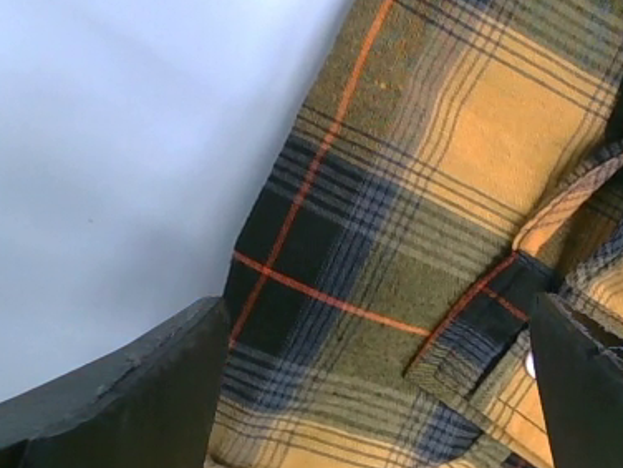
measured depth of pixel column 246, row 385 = 19.6 cm
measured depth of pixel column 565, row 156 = 19.3 cm
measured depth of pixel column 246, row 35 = 19.8 cm
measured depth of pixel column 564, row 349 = 12.0 cm
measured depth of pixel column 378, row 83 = 18.6 cm
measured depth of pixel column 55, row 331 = 22.0 cm
